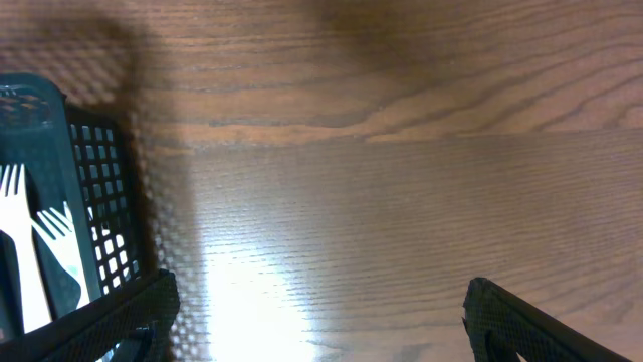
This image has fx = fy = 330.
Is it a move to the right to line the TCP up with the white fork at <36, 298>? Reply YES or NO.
NO

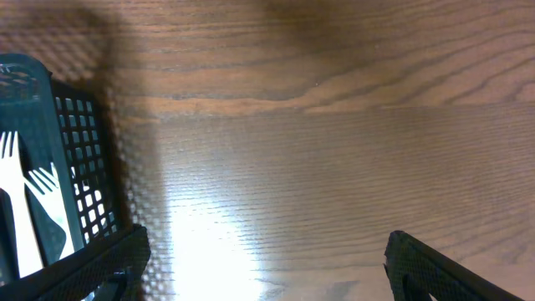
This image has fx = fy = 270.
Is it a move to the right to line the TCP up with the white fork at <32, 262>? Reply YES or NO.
NO

